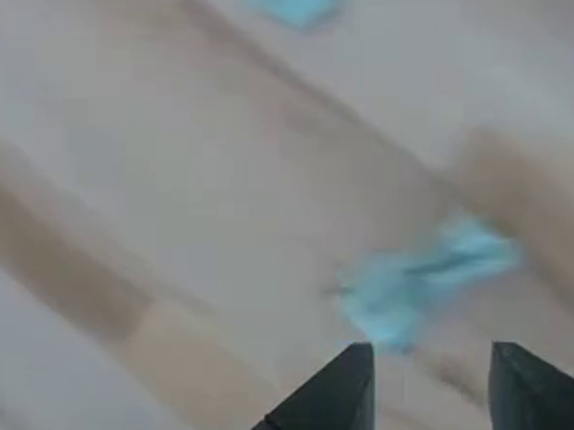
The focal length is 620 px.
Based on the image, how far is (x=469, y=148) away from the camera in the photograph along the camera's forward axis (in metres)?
0.20

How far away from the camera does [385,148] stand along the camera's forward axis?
210 millimetres

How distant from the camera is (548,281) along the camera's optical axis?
194mm

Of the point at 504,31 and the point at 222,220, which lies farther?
the point at 222,220

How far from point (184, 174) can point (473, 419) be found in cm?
13.5

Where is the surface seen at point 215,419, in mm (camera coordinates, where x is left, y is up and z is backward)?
(26, -77, -234)

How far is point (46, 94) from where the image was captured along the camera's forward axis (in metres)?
0.25

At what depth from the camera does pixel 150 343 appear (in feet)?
0.79

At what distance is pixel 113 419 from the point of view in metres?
0.25

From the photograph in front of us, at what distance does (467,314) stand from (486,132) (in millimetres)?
61

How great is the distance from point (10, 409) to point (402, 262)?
0.567ft

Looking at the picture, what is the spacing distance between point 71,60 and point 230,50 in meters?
0.06

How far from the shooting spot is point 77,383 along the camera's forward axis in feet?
0.83

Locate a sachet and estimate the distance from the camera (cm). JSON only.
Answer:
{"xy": [419, 281], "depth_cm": 20.0}

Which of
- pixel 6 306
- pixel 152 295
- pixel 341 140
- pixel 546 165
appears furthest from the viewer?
pixel 6 306

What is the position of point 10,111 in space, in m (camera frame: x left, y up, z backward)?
(0.104, 0.039, -0.256)

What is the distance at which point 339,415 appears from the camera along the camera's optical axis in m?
0.07

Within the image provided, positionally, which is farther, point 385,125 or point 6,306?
point 6,306
